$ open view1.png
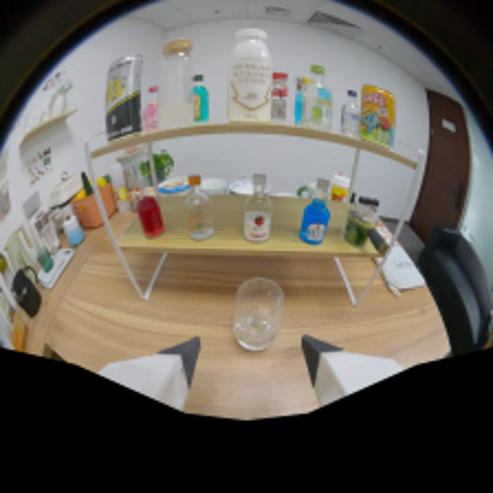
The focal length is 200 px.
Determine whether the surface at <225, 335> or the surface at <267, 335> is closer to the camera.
The surface at <267, 335>.

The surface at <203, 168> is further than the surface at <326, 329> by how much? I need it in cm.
163.6cm.

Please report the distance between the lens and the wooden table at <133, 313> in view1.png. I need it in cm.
34.9cm.

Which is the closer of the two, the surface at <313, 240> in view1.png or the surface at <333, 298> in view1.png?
The surface at <313, 240> in view1.png.

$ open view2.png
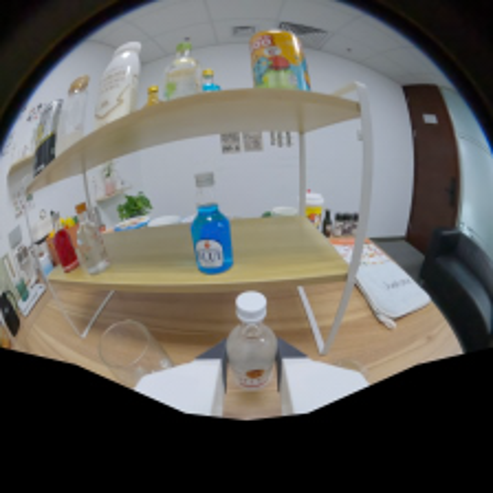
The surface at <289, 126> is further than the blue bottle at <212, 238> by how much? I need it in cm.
5.7cm.

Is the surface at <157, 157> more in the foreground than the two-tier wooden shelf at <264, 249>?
No.

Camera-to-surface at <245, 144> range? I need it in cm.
171.9cm.

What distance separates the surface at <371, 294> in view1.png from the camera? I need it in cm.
39.9cm.

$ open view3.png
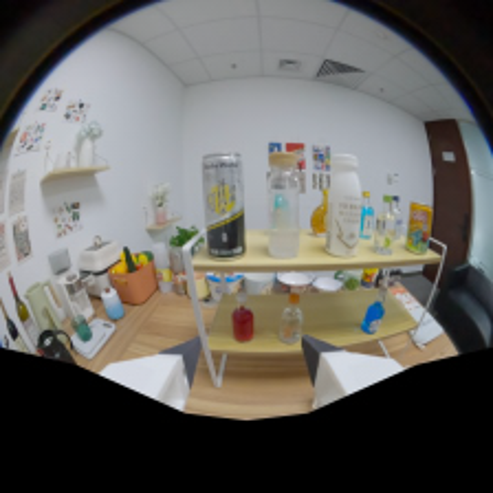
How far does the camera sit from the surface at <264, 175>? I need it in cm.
193.2cm.

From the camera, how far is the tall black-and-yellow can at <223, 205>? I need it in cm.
23.8cm.

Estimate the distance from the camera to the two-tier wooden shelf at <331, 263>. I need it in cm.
24.4cm.

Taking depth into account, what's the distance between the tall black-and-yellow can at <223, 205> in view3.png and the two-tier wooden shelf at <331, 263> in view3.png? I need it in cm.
16.2cm.

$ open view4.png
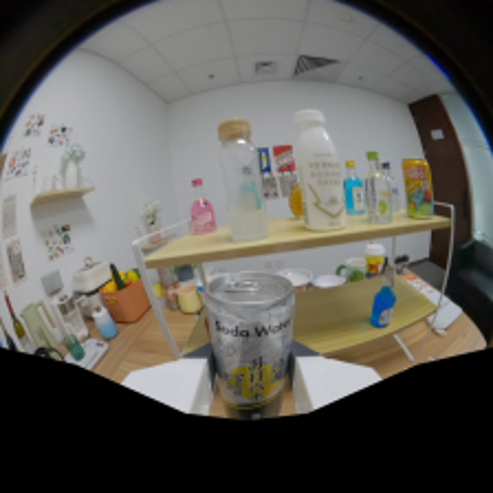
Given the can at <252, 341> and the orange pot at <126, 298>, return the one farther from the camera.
The orange pot.

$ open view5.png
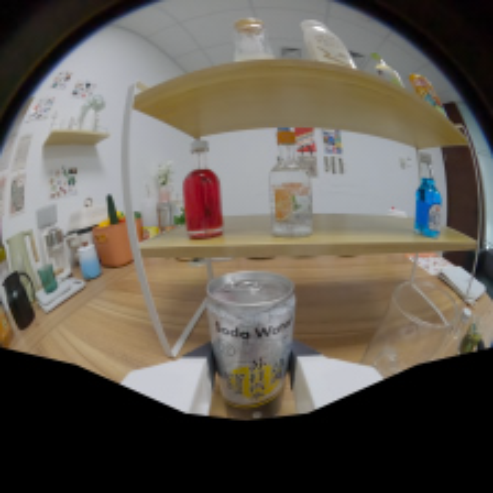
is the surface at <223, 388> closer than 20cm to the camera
Yes.

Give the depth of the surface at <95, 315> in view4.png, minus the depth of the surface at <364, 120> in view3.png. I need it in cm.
-108.8cm.

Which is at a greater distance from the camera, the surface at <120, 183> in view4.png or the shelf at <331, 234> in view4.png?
The surface at <120, 183> in view4.png.

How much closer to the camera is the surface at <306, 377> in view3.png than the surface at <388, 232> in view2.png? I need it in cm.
179.3cm.

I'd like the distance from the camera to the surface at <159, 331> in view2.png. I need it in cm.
31.1cm.

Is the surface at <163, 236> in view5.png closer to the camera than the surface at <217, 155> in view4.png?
Yes.

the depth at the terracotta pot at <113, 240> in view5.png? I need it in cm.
53.5cm.

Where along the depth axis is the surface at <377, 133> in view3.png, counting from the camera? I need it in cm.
160.9cm.

